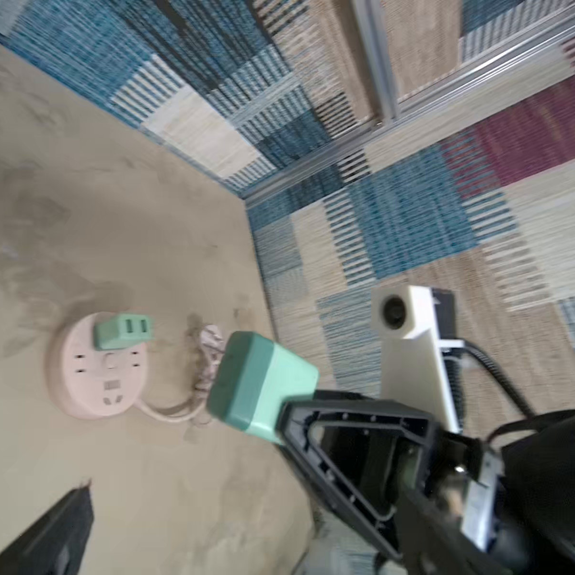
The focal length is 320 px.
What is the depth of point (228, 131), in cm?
62.9
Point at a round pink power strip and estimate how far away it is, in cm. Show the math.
Pixel: (96, 382)
Edges: (46, 365), (147, 365)
Apparent size = 147 - 46 = 101 px
Real size ≈ 10.0 cm
Distance = focal length * real size / apparent size = 320 * 10.0 / 101 = 31.7 cm
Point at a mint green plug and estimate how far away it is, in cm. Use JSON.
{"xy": [124, 330], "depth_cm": 32.9}
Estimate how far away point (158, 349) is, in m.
0.420
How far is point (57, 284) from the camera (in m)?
0.329
